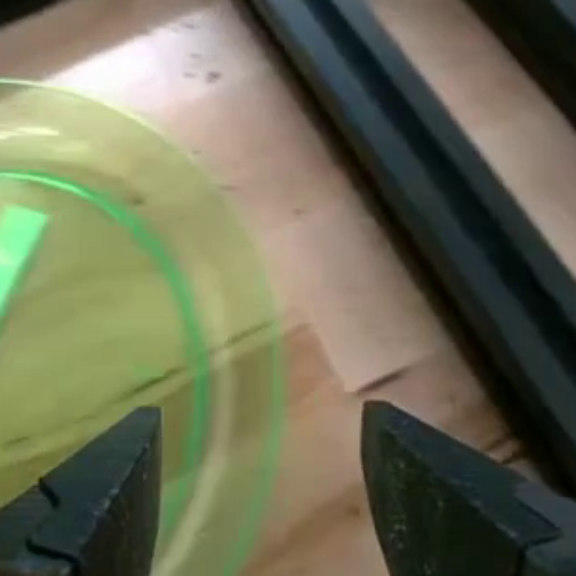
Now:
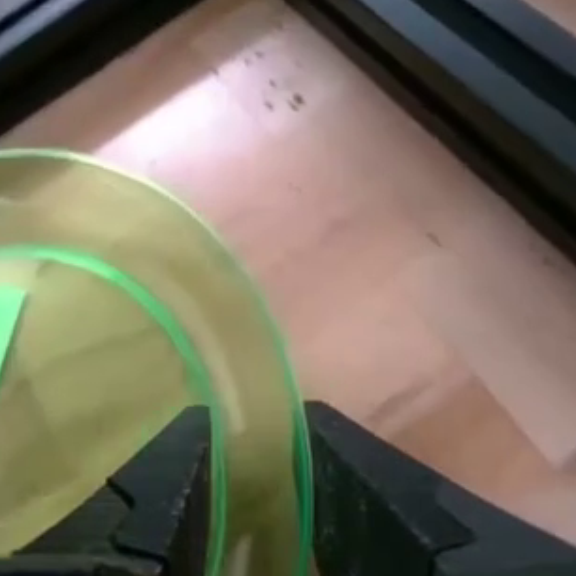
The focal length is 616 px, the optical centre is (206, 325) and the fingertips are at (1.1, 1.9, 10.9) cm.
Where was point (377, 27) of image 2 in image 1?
[286, 34]
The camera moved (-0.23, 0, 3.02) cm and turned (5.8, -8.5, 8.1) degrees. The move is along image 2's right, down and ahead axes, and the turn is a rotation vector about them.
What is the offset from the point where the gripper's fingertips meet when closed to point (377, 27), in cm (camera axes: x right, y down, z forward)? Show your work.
Match in image 1: (286, 34)
Lens distortion: small
With the camera's turn undone = (286, 34) rotated by (-5.8, 8.5, -8.1) degrees = (338, 86)
Parallax in y = 86 − 27 = 59 px
Pixels from centre = 86 − 325 = -239 px
Depth = (focal length × move down − pixels from centre × move ahead) ÷ parallax = (616 × 0 − (-239) × 3.02) ÷ 59 = (0 − (-721.78)) ÷ 59 = 721.78 ÷ 59 = 12.2 cm
Right of the camera = (x − centre x) × depth ÷ focal length = (377 − 206) × 12.2 ÷ 616 = 3.4 cm
Down from the camera = (y − centre y) × depth ÷ focal length = (27 − 325) × 12.2 ÷ 616 = -5.9 cm
From the fingertips = (right, down, depth) − fingertips = (3.4, -5.9, 12.2) − (1.1, 1.9, 10.9) = (2.3, -7.8, 1.3) cm
If I closed now, would that point be between the fingertips? no
